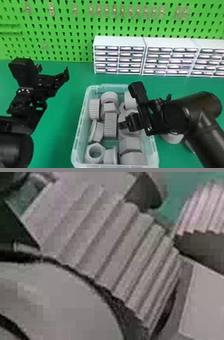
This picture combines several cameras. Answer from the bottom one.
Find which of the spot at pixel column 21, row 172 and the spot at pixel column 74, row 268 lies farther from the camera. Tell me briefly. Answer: Probably the spot at pixel column 21, row 172.
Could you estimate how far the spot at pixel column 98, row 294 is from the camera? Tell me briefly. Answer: Roughly 17.6 centimeters from the viewpoint.
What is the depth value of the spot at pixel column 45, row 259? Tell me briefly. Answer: 17.8 centimeters, roughly.
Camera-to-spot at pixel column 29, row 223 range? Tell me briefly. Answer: It's 19.9 centimeters away.
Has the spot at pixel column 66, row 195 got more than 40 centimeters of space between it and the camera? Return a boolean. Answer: false
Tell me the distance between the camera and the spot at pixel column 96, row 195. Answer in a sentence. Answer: The spot at pixel column 96, row 195 sits about 19.4 centimeters away.
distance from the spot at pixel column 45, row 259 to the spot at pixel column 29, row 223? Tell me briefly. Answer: Approximately 3.0 centimeters.
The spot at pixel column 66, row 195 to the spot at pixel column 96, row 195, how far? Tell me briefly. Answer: They're about 1.7 centimeters apart.
